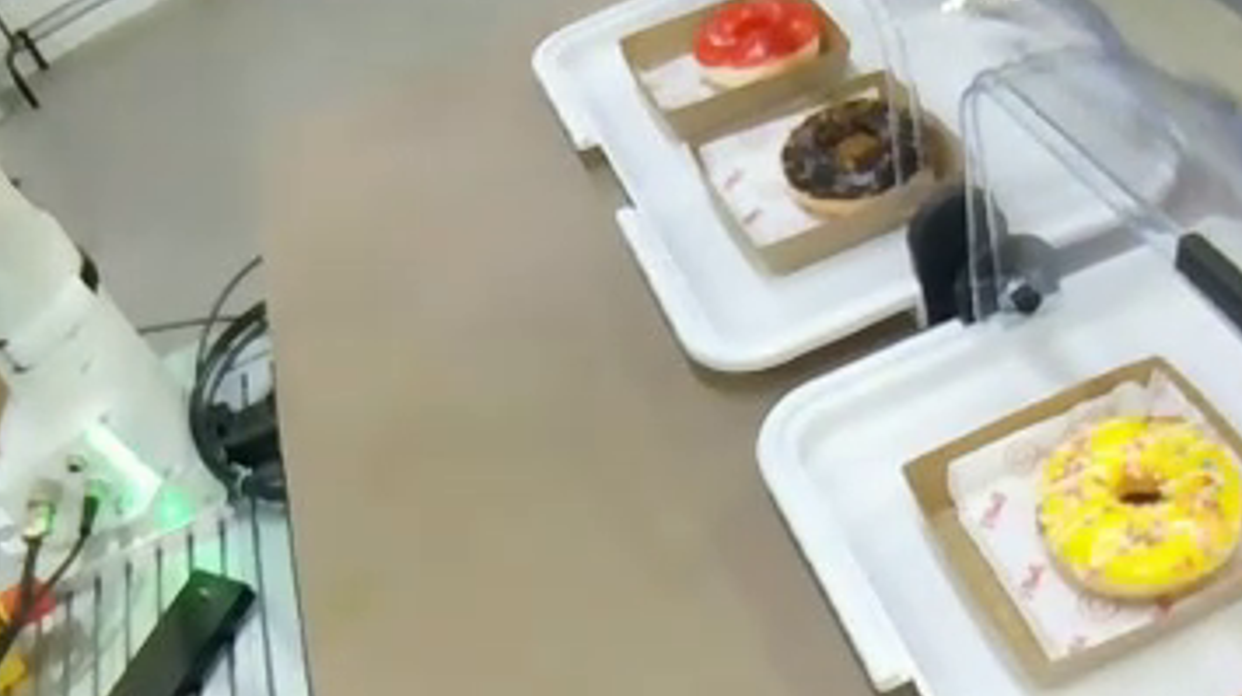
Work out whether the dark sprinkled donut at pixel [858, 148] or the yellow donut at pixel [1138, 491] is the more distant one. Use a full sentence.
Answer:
From the camera's viewpoint, the farther of the dark sprinkled donut at pixel [858, 148] and the yellow donut at pixel [1138, 491] is the dark sprinkled donut.
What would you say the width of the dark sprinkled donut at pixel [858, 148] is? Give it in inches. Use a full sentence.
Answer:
The dark sprinkled donut at pixel [858, 148] is roughly 3.4 inches across.
